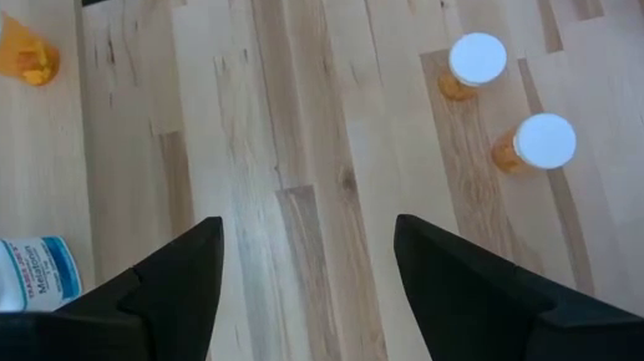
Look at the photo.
Question: Is it false that the white bottle at pixel [14, 276] sits right of the photo's centre? Format: JSON
Answer: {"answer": "yes"}

Question: Treating the image as a 2D array with row 0 at the bottom, is the white bottle at pixel [14, 276] in a lower-numbered row than the white cap at pixel [546, 140]? Format: JSON
Answer: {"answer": "yes"}

Question: Suppose the image were accidentally flipped left-to-right. On which side of centre would the white bottle at pixel [14, 276] then be, right or left? Format: JSON
Answer: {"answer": "right"}

